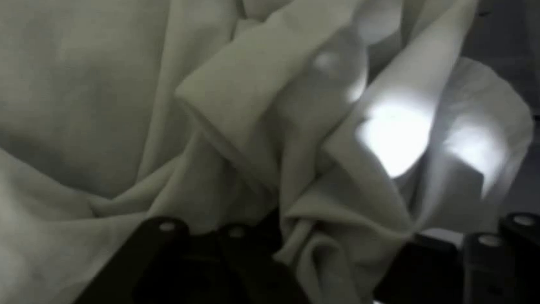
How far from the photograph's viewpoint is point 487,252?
0.365ft

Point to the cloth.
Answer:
[80, 56]

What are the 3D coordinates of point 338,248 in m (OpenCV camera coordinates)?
(0.017, 0.024, 0.124)

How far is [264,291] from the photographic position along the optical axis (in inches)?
3.69

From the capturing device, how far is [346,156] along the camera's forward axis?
0.125 meters

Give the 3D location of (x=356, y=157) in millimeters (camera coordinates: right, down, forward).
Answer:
(22, 1, 124)

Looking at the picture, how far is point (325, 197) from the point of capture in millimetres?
127

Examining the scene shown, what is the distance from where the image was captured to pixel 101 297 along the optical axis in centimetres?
9.3

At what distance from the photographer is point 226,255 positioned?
108 millimetres

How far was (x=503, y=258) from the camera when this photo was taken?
109 mm

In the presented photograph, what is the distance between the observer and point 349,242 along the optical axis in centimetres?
12.6
